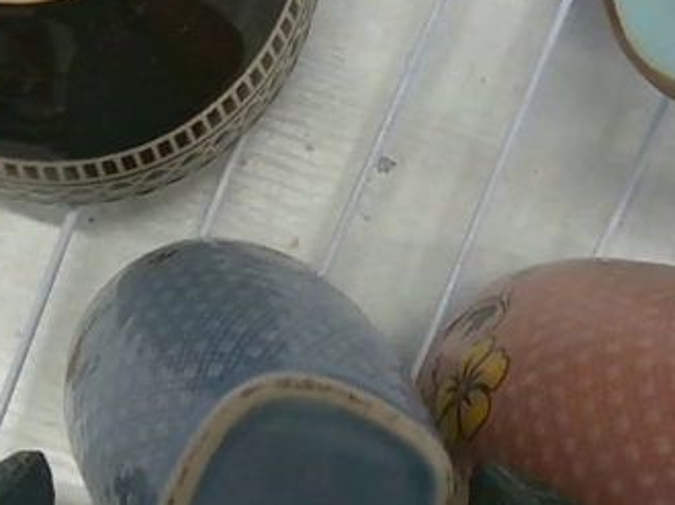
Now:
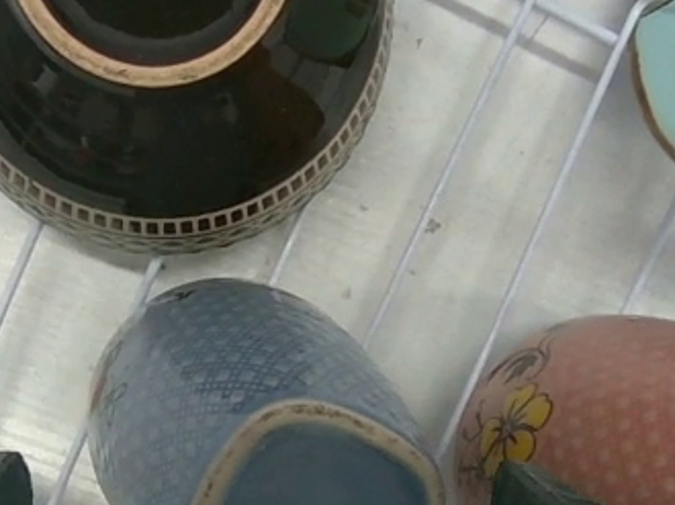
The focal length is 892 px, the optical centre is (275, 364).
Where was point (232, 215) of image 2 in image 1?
[141, 156]
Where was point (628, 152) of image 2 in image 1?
[603, 75]
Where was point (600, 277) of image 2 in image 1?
[573, 216]
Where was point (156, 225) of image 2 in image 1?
[55, 171]
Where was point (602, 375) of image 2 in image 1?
[563, 325]
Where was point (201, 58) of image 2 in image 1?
out of view
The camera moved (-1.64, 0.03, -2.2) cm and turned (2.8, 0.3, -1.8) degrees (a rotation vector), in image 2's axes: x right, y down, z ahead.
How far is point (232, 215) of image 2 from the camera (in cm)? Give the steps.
Same point in image 1: (141, 156)
Lens distortion: small
Without the rotation = (141, 156) rotated by (-2.8, -0.3, 1.8) degrees = (143, 197)
Shift in x = 143 − 232 = -89 px
Pixels from centre = 143 − 275 = -132 px
Depth = (focal length × move right − pixels from centre × move ahead) ÷ shift = (892 × (-1.64) − (-132) × (-2.2)) ÷ (-89) = (-1462.88 − 290.4) ÷ (-89) = -1753.28 ÷ (-89) = 19.7 cm
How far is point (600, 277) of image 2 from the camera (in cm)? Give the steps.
Same point in image 1: (573, 216)
Lens distortion: small
Without the rotation = (573, 216) rotated by (-2.8, -0.3, 1.8) degrees = (570, 270)
Shift in x = 570 − 600 = -30 px
Pixels from centre = 570 − 275 = 295 px
Depth = (focal length × move right − pixels from centre × move ahead) ÷ shift = (892 × (-1.64) − 295 × (-2.2)) ÷ (-30) = (-1462.88 − (-649)) ÷ (-30) = -813.88 ÷ (-30) = 27.1 cm
